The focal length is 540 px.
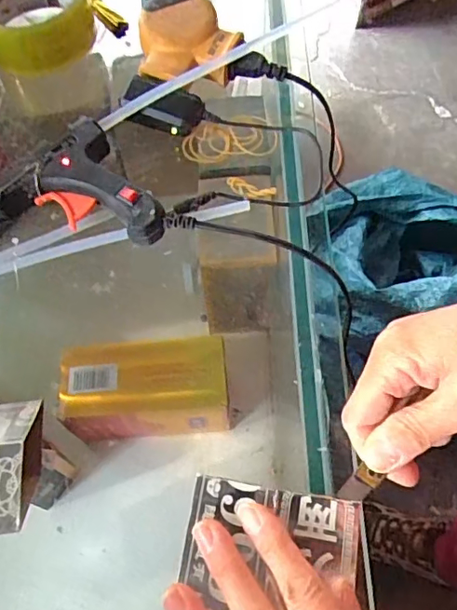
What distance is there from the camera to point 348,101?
1519 millimetres

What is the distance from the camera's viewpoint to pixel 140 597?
454mm

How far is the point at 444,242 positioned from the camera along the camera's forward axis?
1.137m

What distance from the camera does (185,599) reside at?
9.50 inches

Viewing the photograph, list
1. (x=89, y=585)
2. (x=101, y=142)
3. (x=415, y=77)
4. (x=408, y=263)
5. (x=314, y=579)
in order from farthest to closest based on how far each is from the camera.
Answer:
(x=415, y=77), (x=408, y=263), (x=89, y=585), (x=101, y=142), (x=314, y=579)

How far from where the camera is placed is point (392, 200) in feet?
3.722

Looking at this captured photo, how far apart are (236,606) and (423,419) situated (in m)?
0.117

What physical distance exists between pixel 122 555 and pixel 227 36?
1.415 feet

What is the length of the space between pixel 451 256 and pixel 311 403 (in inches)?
38.81

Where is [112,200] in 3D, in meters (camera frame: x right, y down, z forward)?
(-0.072, -0.064, 0.329)

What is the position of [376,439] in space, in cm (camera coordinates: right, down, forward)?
(7.2, 6.6, 26.5)

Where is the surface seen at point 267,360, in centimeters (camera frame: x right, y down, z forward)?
(4.0, 5.8, 55.4)

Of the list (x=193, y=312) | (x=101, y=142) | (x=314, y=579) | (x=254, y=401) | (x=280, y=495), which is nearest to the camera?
(x=314, y=579)

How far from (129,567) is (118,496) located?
2.39 inches

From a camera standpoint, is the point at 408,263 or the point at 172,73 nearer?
the point at 172,73

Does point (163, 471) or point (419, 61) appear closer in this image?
point (163, 471)

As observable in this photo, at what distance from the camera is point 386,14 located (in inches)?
62.93

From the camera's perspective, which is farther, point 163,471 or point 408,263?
point 408,263

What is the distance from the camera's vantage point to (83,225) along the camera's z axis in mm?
346

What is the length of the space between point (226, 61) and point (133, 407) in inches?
10.79

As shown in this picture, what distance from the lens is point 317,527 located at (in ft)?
0.852

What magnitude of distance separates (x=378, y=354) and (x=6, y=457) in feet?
0.613

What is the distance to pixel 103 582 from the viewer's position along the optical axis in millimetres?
459
